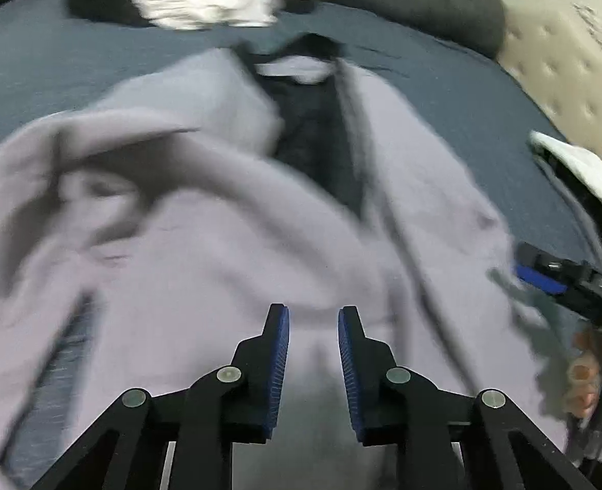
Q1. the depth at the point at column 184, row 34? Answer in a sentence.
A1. The depth is 31.7 cm.

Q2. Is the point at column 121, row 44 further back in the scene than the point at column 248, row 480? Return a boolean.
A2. True

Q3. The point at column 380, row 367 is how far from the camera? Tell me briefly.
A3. Maybe 8.7 cm.

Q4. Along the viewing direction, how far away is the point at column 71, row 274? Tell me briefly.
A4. Close to 16.7 cm.

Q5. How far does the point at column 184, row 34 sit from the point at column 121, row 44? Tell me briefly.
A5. ~8.3 cm

